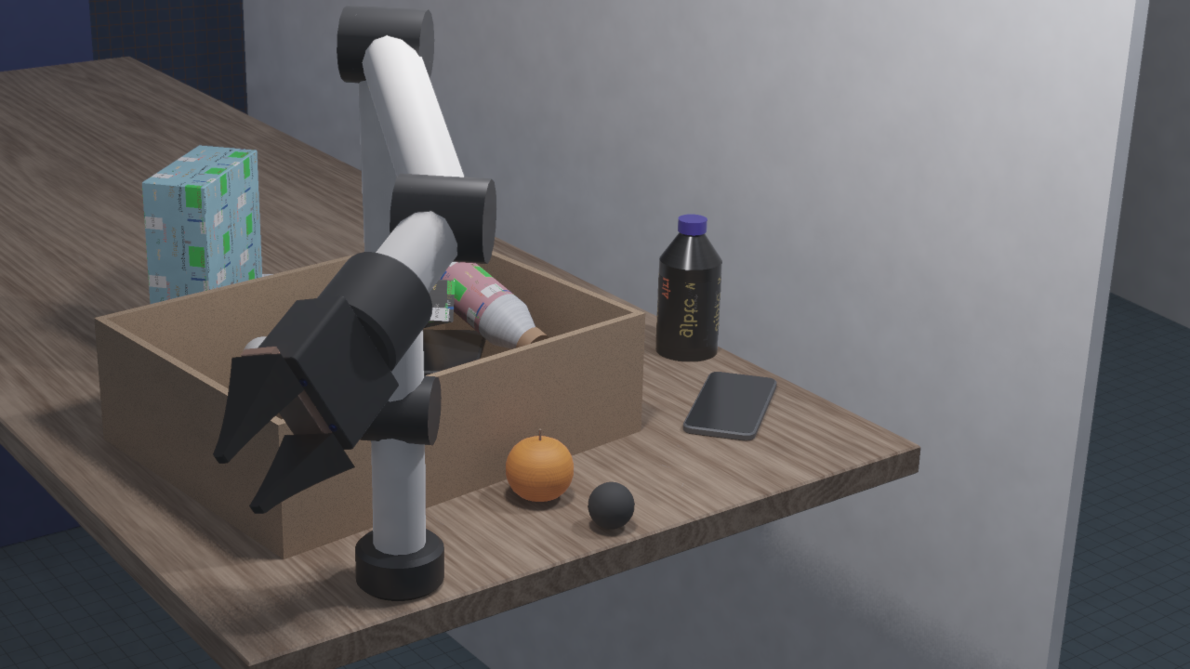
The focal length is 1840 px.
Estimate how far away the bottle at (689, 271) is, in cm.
194.1
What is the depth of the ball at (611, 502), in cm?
152.7
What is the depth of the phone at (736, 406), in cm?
178.8
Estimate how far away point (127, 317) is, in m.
1.674
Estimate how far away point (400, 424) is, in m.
1.389
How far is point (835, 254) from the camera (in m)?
2.108
